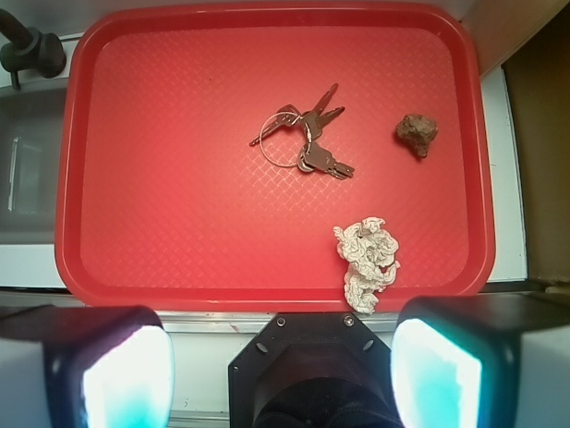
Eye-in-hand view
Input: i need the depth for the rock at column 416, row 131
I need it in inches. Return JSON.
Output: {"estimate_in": 11}
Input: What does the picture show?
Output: The picture shows a red tray holding a few small items, seen from above with a gripper at the bottom edge.
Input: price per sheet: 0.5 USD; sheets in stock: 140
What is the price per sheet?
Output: 0.5 USD
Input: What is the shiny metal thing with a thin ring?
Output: It is a bunch of keys on a key ring.
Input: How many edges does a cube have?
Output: A cube has 12 edges.
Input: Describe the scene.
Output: A red tray with a raised rim holds a set of keys, a small brown lump and a crumpled whitish wad. Two gripper fingers with glowing pale, bluish-green areas reach in from the bottom corners. Part of a grey basin and a dark fixture can be seen on the left.
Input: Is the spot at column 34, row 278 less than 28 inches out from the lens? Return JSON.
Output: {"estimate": true}
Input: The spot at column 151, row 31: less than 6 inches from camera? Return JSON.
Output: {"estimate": false}
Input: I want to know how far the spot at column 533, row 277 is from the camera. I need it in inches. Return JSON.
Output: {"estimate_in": 12}
